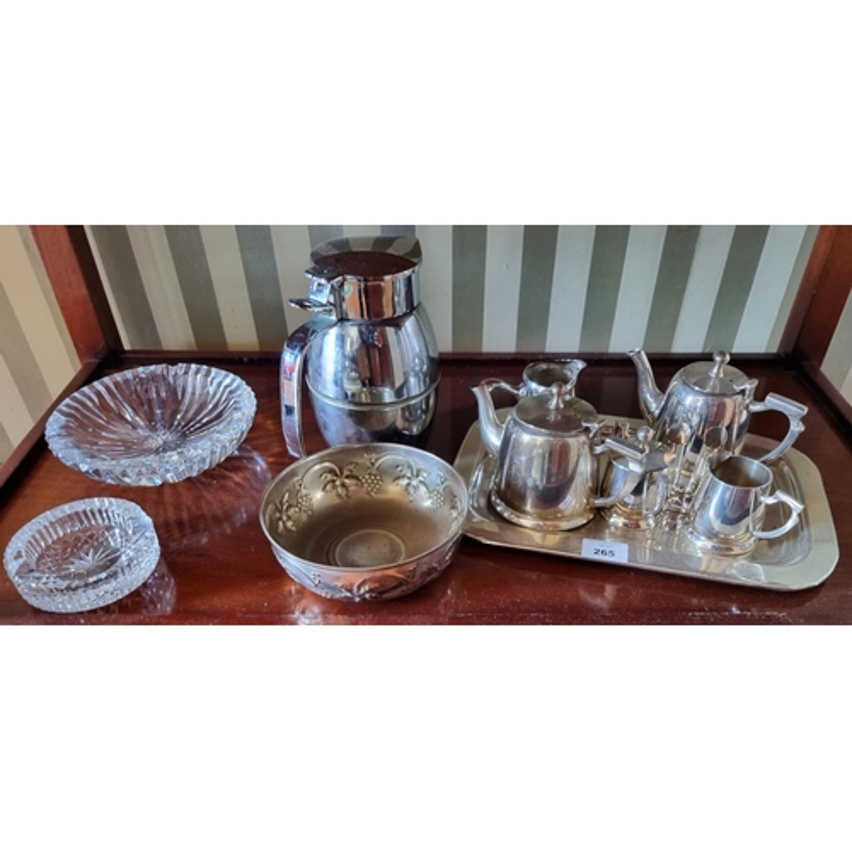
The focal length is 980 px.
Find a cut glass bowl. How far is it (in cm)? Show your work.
Pixel: (152, 423)
Endpoints: (46, 440), (256, 406)
Size in pixels = √((256 - 46)² + (440 - 406)²) = 213 px
True size ≈ 23.6 cm
Distance = focal length · true size / size in pixels = 980 · 23.6 / 213 = 108.6 cm
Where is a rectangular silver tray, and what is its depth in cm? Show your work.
Pixel: (668, 542)
Endpoints: (471, 508), (835, 542)
Size in pixels = √((835 - 471)² + (542 - 508)²) = 366 px
True size ≈ 34.4 cm
Distance = focal length · true size / size in pixels = 980 · 34.4 / 366 = 92.1 cm
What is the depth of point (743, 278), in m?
1.221
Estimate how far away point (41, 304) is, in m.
1.282
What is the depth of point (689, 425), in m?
0.972
